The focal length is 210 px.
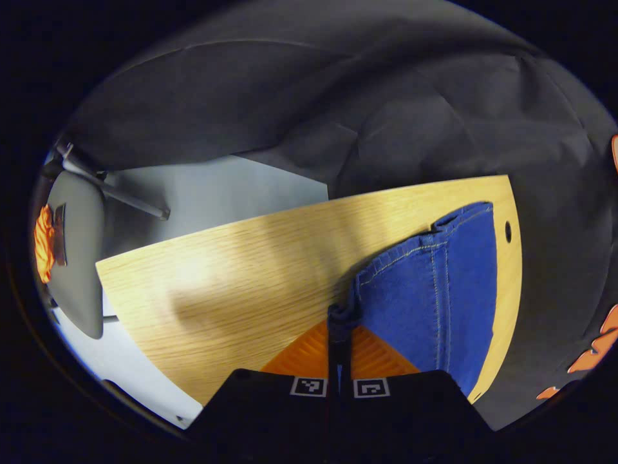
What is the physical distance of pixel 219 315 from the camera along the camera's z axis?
122 millimetres

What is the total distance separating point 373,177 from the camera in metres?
0.706

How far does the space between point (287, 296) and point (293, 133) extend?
669 mm

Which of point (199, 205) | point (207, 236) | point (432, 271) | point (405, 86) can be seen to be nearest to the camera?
point (207, 236)

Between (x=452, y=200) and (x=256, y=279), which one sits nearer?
(x=256, y=279)

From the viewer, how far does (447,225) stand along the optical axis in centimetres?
20.2

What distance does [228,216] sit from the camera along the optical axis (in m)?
0.852

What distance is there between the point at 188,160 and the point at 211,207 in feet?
0.849

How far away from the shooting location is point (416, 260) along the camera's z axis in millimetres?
181

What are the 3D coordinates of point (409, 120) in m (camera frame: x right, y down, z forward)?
(0.262, -0.357, 0.446)

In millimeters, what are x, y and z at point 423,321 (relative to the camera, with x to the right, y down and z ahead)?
(121, 112, 178)

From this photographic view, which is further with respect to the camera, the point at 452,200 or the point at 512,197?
the point at 512,197

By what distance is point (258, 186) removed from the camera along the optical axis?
0.888m

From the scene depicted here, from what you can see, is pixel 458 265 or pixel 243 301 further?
pixel 458 265

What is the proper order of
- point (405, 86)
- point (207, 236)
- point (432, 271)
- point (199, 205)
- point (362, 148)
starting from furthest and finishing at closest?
point (199, 205) → point (362, 148) → point (405, 86) → point (432, 271) → point (207, 236)

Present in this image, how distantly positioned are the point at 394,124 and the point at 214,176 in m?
0.745

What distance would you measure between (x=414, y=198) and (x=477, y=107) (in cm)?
43.7

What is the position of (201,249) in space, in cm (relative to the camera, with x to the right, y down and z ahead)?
(-7.2, 1.2, 12.3)

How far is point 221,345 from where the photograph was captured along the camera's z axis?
0.119m

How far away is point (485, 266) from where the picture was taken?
0.243 metres

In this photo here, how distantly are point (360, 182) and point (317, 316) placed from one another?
0.712m

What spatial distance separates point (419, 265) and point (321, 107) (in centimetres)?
54.0

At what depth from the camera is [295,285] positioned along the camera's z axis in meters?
0.143
